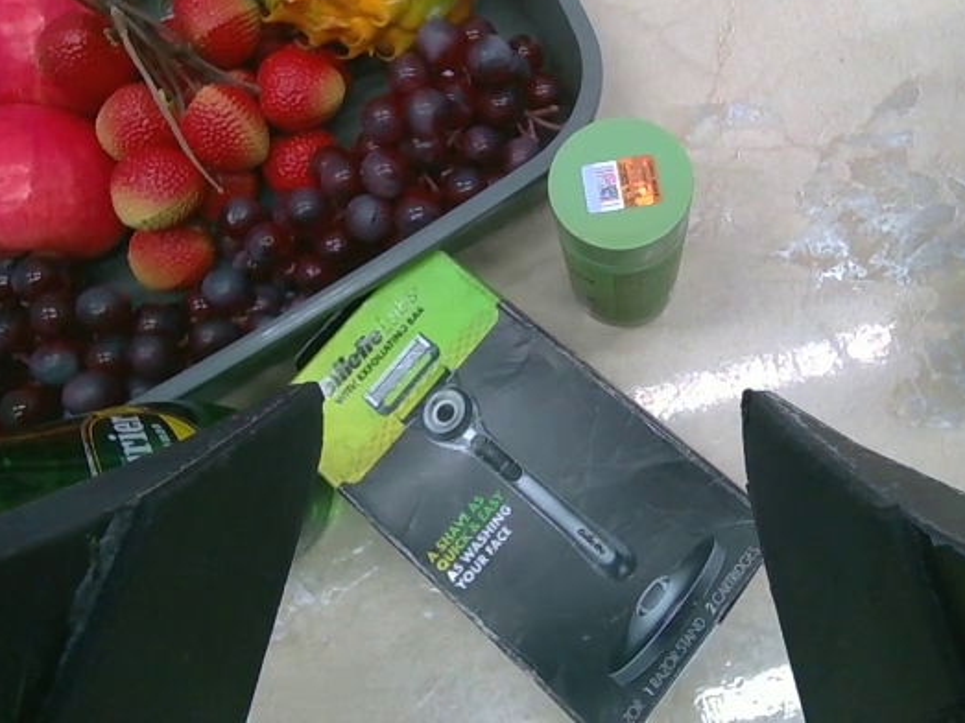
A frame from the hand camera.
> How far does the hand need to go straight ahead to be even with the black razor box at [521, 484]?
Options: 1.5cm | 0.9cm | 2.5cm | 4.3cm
4.3cm
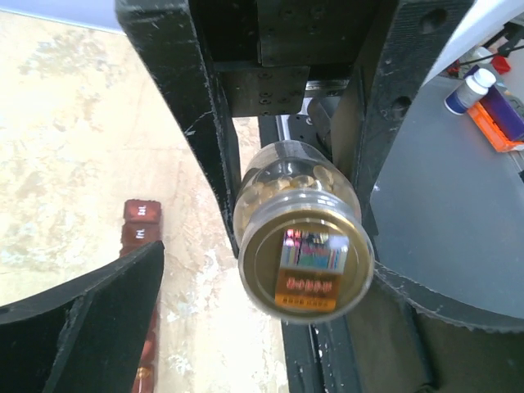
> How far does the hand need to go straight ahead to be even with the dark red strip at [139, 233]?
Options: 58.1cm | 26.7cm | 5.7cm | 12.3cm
12.3cm
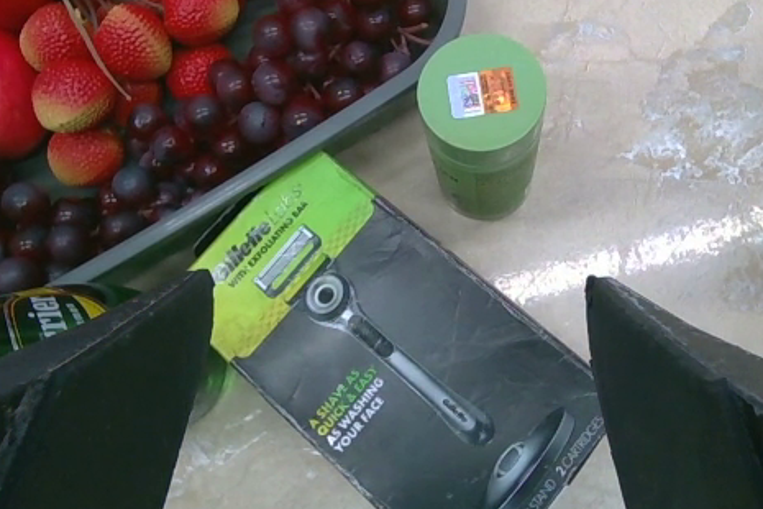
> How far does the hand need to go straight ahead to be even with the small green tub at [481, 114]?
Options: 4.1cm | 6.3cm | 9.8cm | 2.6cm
9.8cm
